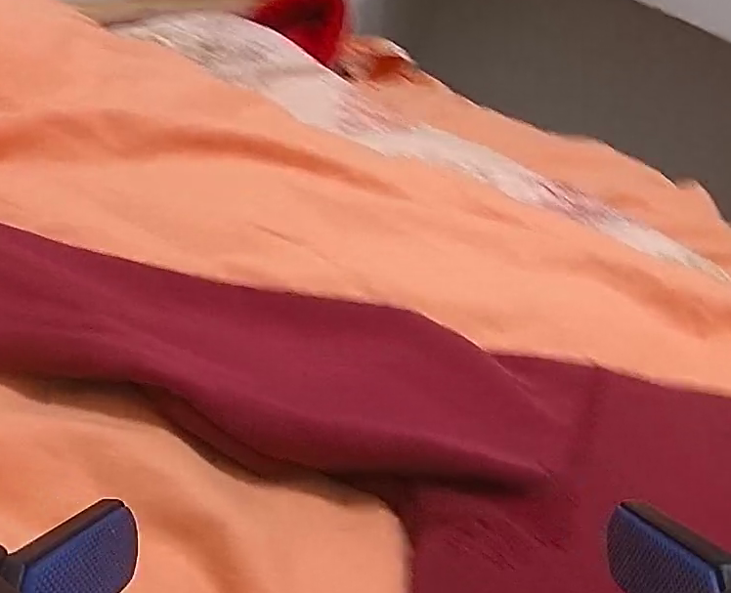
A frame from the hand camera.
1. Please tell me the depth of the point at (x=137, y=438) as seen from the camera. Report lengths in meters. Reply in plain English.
Looks like 0.234 metres.
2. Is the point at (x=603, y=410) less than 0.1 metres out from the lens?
No
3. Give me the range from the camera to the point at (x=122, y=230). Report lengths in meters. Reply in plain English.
Roughly 0.378 metres from the viewpoint.
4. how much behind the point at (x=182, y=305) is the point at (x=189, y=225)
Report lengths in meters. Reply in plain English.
Estimated 0.071 metres.
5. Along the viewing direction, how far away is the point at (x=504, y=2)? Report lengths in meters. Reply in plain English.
The camera is 2.110 metres from the point at (x=504, y=2).
